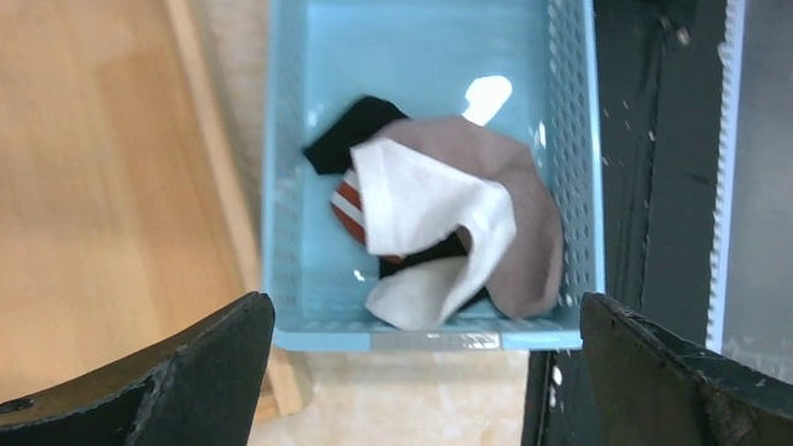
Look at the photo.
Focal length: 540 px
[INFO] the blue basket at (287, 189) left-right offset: 9cm left.
